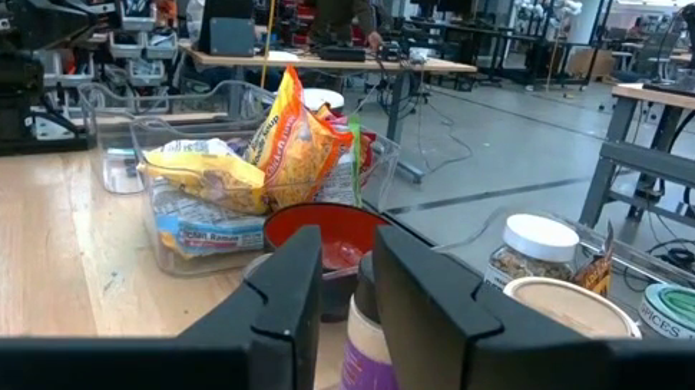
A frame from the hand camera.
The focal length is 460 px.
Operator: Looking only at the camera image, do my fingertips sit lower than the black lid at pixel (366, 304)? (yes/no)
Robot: No.
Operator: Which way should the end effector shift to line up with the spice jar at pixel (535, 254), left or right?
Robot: right
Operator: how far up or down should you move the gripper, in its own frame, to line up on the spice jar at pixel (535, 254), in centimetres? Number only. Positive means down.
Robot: 10.1
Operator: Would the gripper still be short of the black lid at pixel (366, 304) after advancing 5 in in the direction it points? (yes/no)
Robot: No.
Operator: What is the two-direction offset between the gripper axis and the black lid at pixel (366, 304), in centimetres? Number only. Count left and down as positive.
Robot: (-2.2, 9.1)
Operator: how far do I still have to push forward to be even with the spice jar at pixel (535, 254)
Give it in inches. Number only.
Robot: 6.2
